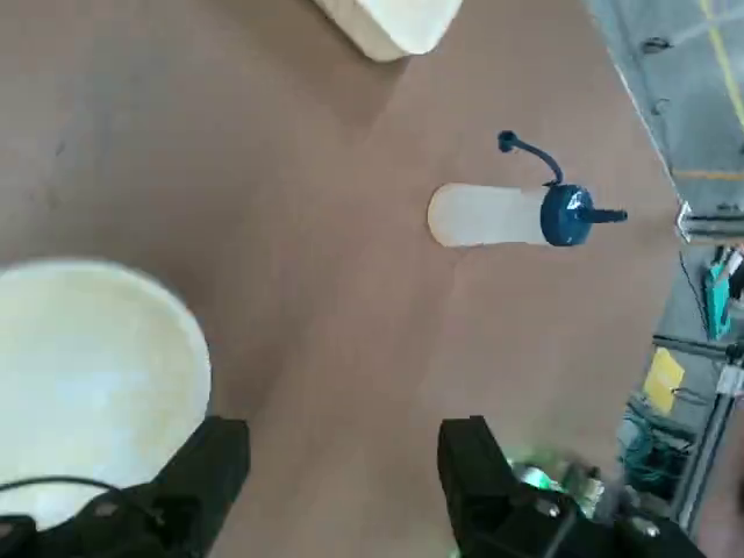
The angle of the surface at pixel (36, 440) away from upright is 87°.
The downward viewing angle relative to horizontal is 55°.
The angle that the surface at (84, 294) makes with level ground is 18°.
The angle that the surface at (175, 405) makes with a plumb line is 66°.
